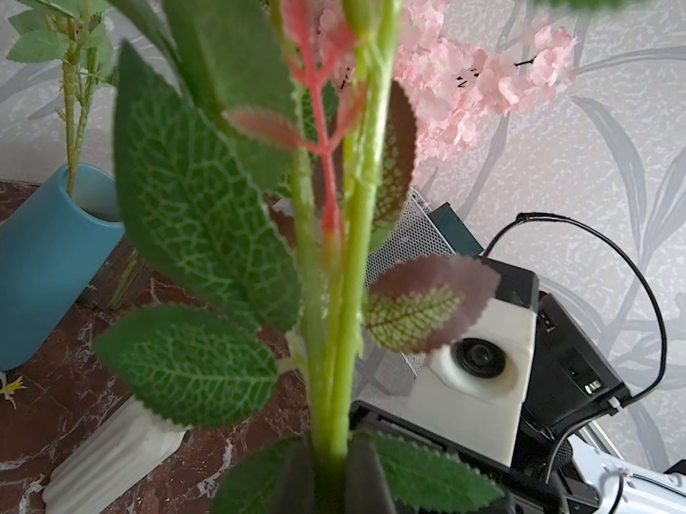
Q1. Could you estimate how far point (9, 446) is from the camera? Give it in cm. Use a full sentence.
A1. Looking through the camera, point (9, 446) is about 40.9 centimetres away.

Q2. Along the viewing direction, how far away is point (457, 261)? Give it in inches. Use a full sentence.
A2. Relative to the camera, point (457, 261) sits at a depth of 3.7 inches.

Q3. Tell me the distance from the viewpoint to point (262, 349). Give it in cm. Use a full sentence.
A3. From the viewpoint of this photo, point (262, 349) is 9.4 centimetres away.

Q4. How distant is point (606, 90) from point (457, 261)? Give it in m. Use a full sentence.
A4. The distance of point (457, 261) from point (606, 90) is about 0.793 metres.

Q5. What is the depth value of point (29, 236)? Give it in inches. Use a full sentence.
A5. The distance between the lens and point (29, 236) is 13.9 inches.

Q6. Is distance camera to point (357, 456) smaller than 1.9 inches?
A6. Nope.

